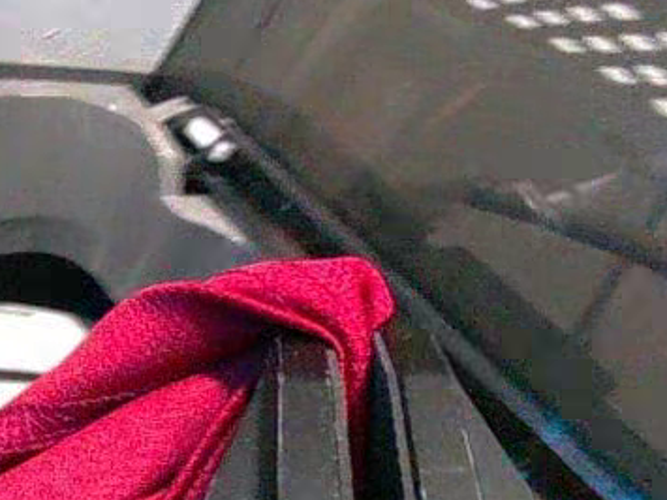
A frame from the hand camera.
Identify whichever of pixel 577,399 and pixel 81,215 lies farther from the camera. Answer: Pixel 81,215
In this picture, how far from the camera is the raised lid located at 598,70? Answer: 293 millimeters
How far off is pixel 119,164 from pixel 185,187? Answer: 34 millimeters
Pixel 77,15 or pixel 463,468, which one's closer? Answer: Pixel 463,468
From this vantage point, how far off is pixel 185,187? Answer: 366 millimeters
